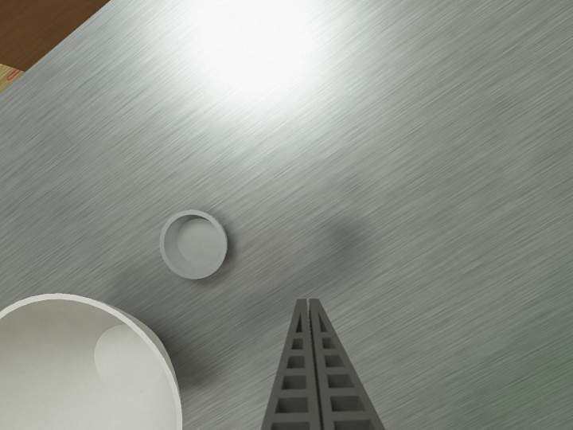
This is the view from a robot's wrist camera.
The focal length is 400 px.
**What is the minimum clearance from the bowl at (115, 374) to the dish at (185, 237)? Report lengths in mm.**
48

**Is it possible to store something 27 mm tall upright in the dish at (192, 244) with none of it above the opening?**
No.

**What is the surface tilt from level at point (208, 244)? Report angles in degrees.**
0

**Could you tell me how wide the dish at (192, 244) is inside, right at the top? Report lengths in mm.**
52

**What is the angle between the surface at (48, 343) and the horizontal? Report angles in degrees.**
58

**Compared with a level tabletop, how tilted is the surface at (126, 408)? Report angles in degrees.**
56

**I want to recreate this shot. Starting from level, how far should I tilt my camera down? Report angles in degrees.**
80

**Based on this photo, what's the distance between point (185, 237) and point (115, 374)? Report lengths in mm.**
151

